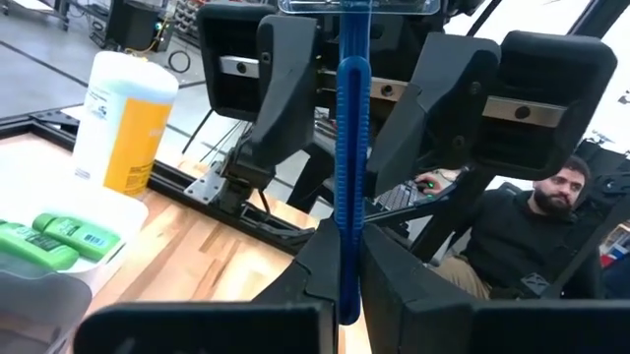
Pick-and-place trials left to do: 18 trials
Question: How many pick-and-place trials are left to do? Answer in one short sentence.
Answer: There are 18 trials left to do.

Question: Which is closer to where the photo was taken from, the slim dark-blue razor at (x=350, y=147) or the spot at (x=371, y=55)? Answer in a sentence.
Answer: Between the slim dark-blue razor at (x=350, y=147) and the spot at (x=371, y=55), the one more in the foreground is the slim dark-blue razor at (x=350, y=147).

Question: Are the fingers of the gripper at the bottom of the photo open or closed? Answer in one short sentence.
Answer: The gripper is closed on an object.

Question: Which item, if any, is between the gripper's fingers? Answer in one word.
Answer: Razor

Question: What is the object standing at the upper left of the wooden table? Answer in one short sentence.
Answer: It is a white plastic container with a yellow-orange label.

